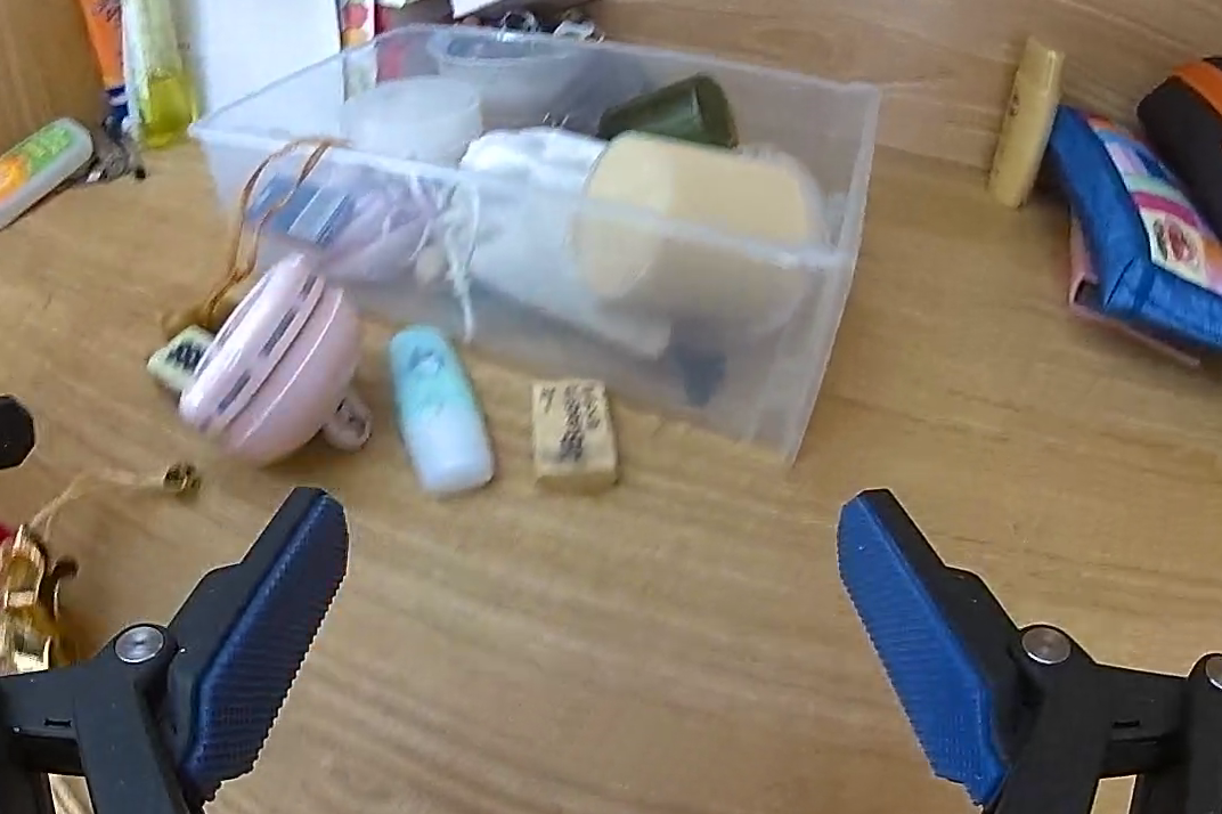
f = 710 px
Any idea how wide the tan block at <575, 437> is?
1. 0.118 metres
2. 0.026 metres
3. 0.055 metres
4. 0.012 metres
2
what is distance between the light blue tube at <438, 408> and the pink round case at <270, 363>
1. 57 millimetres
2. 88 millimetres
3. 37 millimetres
1
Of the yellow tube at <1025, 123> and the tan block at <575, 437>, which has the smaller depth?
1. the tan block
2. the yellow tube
1
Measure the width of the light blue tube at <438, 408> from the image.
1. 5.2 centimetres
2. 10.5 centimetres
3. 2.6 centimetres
3
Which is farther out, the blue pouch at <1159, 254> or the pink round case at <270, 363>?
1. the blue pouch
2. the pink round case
1
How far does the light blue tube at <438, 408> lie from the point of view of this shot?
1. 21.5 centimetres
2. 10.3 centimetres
1
